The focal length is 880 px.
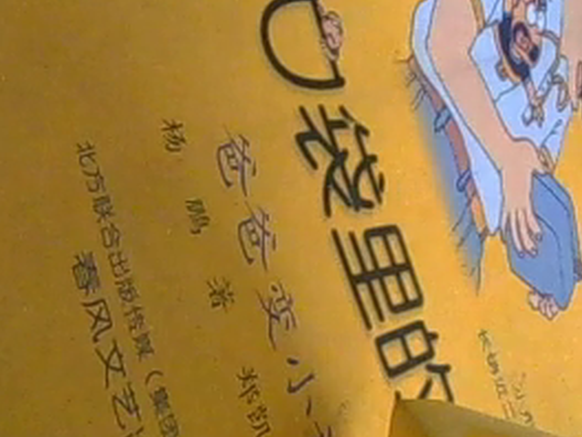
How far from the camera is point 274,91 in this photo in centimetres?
9.6

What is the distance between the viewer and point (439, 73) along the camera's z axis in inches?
4.76

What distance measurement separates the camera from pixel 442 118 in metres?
0.120

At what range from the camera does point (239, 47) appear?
0.092 metres

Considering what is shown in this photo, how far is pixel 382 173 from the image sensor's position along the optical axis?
0.359ft

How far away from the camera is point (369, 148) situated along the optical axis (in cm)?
10.8

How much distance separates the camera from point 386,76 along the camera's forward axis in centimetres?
11.1
